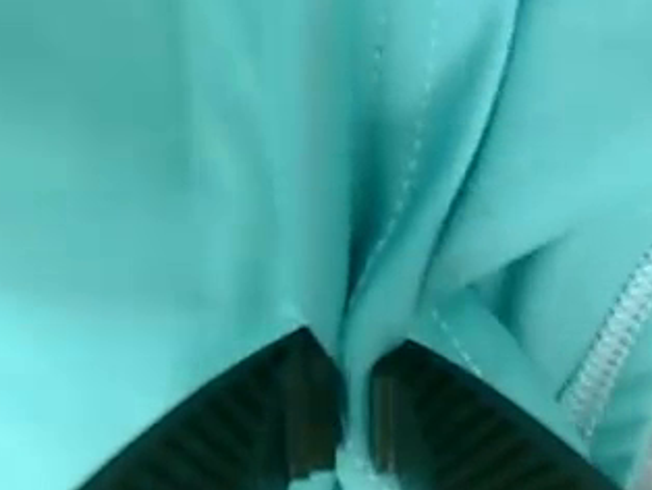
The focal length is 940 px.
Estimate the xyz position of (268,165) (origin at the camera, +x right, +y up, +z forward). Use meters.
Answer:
(-0.008, 0.012, 0.139)

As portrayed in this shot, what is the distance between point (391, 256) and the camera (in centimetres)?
13.6

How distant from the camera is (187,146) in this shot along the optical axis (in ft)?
0.462

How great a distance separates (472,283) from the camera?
0.468 ft

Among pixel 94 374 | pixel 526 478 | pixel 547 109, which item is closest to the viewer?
pixel 526 478

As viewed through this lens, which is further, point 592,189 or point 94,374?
point 94,374

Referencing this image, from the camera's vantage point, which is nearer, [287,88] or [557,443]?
[557,443]

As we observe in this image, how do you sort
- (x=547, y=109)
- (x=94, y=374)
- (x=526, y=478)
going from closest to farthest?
(x=526, y=478)
(x=547, y=109)
(x=94, y=374)

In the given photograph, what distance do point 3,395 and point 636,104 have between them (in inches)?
4.26

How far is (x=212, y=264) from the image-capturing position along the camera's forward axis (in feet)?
0.483

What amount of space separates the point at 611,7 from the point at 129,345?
0.089 meters

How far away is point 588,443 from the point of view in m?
0.151

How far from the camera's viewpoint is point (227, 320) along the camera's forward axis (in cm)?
15.0

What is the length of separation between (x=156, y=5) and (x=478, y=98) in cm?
4.7

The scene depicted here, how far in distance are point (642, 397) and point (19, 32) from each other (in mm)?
109

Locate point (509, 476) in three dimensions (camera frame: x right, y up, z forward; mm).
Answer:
(20, -25, 101)

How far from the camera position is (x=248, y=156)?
0.139 m

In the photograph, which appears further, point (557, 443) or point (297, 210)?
point (297, 210)

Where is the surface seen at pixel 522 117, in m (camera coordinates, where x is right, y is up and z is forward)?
(0.027, 0.018, 0.129)

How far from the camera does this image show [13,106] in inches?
5.45

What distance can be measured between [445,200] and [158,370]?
0.181 ft

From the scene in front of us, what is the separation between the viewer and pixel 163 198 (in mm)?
144
